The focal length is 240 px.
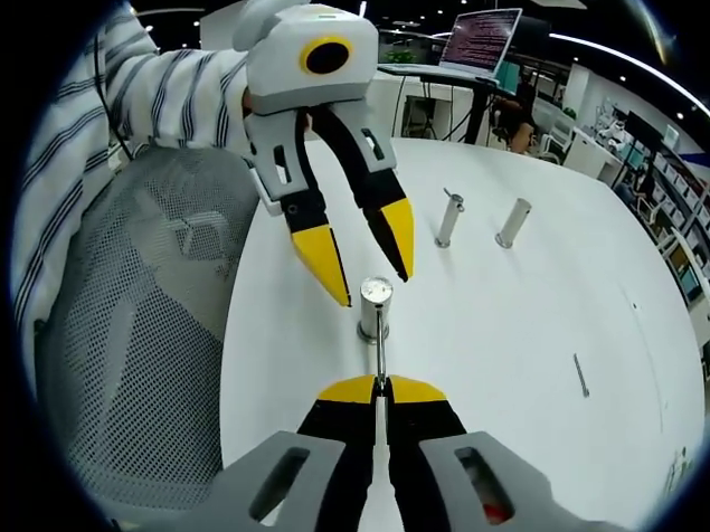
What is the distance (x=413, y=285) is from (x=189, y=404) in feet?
0.796

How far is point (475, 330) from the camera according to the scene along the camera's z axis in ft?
0.621

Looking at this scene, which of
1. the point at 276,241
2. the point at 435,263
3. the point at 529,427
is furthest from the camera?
the point at 276,241

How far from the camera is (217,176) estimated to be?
0.866ft

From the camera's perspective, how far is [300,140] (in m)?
0.130

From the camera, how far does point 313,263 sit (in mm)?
125

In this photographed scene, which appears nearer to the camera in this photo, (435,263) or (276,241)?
(435,263)

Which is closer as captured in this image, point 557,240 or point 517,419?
point 517,419

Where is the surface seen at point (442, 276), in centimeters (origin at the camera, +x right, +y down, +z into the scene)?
(8.8, 1.0, 22.7)

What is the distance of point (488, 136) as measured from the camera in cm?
185.6

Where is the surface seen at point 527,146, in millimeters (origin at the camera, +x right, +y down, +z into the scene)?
(1464, -1054, 1457)

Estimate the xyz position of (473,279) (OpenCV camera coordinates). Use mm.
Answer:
(123, 14, 225)

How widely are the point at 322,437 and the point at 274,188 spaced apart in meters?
0.118

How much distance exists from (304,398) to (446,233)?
8.23 inches

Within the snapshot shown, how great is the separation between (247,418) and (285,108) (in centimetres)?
22.0

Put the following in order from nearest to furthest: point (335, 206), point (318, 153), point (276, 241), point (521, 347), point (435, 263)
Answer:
point (521, 347) < point (435, 263) < point (276, 241) < point (335, 206) < point (318, 153)

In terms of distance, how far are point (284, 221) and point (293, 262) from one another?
70mm

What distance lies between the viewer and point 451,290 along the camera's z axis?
0.217 meters

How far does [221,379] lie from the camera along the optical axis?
6.43 inches

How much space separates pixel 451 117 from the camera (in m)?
1.579

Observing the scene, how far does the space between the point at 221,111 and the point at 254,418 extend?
256mm

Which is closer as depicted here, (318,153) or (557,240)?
(557,240)

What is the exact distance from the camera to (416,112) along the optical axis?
2034 mm
